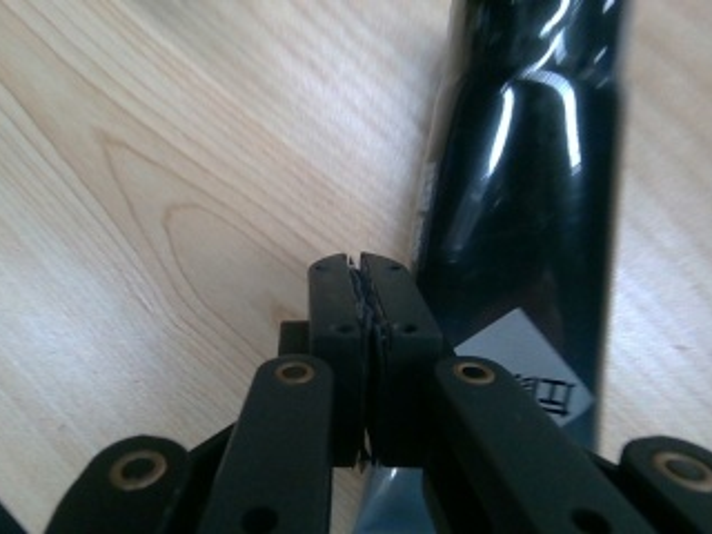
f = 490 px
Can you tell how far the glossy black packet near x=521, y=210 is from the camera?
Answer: Approximately 0.106 metres
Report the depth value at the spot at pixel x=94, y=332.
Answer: Approximately 0.136 metres
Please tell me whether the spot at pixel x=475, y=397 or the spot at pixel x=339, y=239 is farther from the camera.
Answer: The spot at pixel x=339, y=239
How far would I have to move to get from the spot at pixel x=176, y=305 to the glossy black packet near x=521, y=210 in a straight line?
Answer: Approximately 0.095 metres
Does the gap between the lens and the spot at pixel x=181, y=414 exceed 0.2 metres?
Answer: No
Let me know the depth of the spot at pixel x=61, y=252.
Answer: Approximately 0.136 metres
